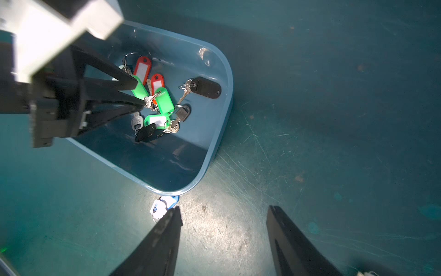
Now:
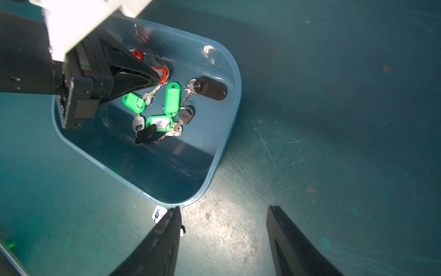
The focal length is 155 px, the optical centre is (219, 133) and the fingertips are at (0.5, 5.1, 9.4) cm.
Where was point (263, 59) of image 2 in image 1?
[253, 60]
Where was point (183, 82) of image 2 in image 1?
[180, 83]
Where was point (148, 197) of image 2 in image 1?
[147, 186]
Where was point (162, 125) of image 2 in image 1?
[160, 123]
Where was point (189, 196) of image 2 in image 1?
[185, 185]
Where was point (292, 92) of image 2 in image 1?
[279, 90]
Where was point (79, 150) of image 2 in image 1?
[81, 146]
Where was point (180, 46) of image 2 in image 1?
[178, 49]
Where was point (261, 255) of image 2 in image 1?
[255, 243]
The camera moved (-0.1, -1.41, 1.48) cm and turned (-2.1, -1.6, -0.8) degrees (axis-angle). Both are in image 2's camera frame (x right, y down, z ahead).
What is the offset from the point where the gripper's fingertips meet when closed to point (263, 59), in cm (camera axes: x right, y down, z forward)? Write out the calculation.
In image 1: (253, 60)
Lens distortion: small
Corrected for the turn = (253, 60) rotated by (2.1, 1.6, 0.8) degrees = (259, 53)
Parallax in y = 53 - 59 = -6 px, too small to triangulate
Depth ~ 20.1 cm
Right of the camera ~ 5.7 cm
Down from the camera ~ -9.0 cm
Offset = (right, down, depth) - fingertips = (5.7, -9.0, 20.1) - (0.5, 5.1, 9.4) = (5.2, -14.1, 10.7) cm
Between the fingers? no
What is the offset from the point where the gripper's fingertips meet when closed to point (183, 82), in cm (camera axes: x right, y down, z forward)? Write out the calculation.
In image 1: (180, 83)
Lens distortion: small
Corrected for the turn = (180, 83) rotated by (2.1, 1.6, 0.8) degrees = (185, 76)
Parallax in y = 76 - 82 = -6 px, too small to triangulate
Depth ~ 22.8 cm
Right of the camera ~ -5.3 cm
Down from the camera ~ -7.0 cm
Offset = (right, down, depth) - fingertips = (-5.3, -7.0, 22.8) - (0.5, 5.1, 9.4) = (-5.8, -12.1, 13.4) cm
Between the fingers? no
